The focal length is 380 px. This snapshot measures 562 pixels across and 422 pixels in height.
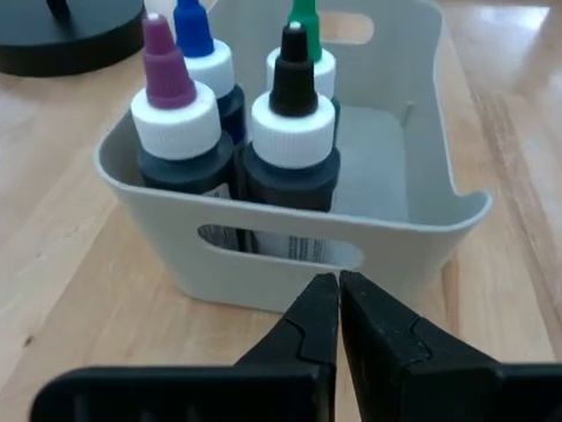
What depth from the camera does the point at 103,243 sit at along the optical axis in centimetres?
21.0

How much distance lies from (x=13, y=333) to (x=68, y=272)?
35 millimetres

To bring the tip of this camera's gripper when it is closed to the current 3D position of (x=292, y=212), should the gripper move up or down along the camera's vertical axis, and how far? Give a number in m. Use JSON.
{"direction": "up", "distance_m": 0.020}

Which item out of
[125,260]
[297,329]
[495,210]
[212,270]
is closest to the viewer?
[297,329]

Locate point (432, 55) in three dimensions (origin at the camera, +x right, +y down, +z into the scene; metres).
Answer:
(0.091, -0.093, 0.222)

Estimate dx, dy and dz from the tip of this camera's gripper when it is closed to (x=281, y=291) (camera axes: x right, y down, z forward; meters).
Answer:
(-0.015, 0.014, 0.053)

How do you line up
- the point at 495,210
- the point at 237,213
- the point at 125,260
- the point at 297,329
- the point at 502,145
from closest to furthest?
the point at 297,329, the point at 237,213, the point at 125,260, the point at 495,210, the point at 502,145

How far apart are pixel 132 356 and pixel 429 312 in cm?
13.8

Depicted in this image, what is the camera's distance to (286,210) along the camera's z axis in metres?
0.123

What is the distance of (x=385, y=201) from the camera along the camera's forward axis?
22.8 centimetres

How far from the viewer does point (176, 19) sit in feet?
0.463

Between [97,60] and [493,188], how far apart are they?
1.094 ft

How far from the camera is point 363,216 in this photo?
8.63 inches

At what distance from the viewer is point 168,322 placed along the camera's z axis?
0.587 feet

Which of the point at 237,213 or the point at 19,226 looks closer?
the point at 237,213

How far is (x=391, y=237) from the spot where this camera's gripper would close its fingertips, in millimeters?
29

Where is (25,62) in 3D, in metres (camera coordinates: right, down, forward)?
(-0.211, -0.122, 0.322)

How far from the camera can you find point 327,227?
0.410ft

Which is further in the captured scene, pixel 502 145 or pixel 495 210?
pixel 502 145

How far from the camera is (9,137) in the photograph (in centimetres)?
27.5

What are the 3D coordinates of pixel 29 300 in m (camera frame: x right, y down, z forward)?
(-0.121, 0.043, 0.187)

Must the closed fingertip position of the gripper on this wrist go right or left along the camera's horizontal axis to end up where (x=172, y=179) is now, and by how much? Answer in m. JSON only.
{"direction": "left", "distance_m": 0.053}

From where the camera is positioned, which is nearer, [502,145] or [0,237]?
[0,237]

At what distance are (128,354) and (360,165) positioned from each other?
172 mm

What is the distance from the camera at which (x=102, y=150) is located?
145 mm

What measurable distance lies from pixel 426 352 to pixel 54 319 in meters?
0.178

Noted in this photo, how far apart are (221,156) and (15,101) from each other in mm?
258
